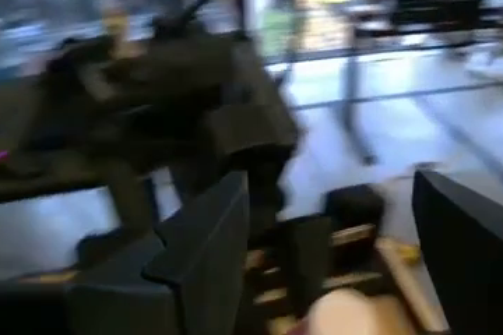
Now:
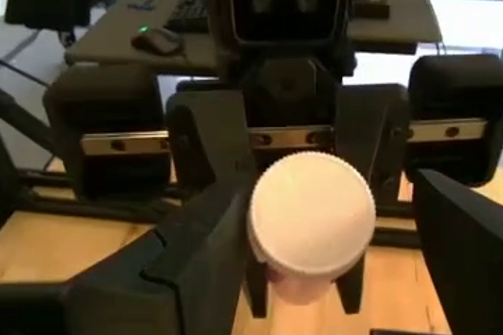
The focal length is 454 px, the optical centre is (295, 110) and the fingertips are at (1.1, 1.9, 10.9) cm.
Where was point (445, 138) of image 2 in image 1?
[350, 240]
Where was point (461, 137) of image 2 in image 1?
[358, 237]
